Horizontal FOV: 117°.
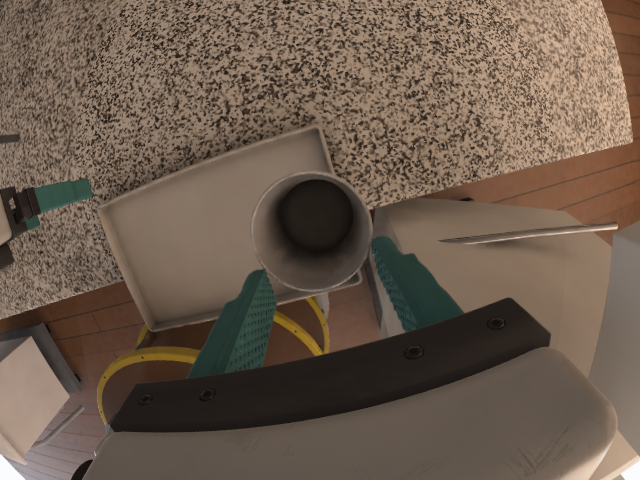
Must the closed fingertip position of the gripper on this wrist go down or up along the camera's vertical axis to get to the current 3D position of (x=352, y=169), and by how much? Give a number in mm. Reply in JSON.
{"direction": "up", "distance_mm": 137}

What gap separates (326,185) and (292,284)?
100 millimetres

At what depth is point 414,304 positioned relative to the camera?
0.335 ft

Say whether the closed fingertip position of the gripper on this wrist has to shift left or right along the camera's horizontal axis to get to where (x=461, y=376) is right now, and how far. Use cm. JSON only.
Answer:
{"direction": "right", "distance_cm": 2.7}

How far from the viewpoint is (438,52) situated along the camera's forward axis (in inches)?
17.85

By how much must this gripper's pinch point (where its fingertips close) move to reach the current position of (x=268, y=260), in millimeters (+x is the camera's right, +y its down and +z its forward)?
(-33, -6, 6)

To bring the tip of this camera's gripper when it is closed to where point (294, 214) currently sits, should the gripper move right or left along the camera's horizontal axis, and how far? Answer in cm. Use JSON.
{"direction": "left", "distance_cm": 2.2}

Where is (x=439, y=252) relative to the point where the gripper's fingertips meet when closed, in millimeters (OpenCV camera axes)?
(183, 0, 275)

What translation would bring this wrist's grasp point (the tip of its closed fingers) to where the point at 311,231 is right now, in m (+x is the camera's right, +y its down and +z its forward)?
(-0.008, -0.026, 0.074)

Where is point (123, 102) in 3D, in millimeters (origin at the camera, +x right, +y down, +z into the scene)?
(-367, -257, 466)

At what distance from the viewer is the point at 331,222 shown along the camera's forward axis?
25.6cm

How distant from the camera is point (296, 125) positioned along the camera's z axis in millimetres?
492

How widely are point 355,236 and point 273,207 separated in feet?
0.21

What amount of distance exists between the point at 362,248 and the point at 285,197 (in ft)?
0.31

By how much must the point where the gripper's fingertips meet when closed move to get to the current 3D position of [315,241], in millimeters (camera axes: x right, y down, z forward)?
(-5, -18, 75)

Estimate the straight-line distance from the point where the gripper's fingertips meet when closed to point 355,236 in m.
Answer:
0.05

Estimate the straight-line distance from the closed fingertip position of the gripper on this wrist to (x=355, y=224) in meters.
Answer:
0.07

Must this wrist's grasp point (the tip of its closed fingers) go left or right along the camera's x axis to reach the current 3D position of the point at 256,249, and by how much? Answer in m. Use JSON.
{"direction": "left", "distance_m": 0.038}

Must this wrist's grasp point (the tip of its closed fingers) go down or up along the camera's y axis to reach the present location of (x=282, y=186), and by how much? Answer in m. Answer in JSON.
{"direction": "up", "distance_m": 0.053}

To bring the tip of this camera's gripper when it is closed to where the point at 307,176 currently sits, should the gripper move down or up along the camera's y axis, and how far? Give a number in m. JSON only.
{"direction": "up", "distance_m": 0.060}
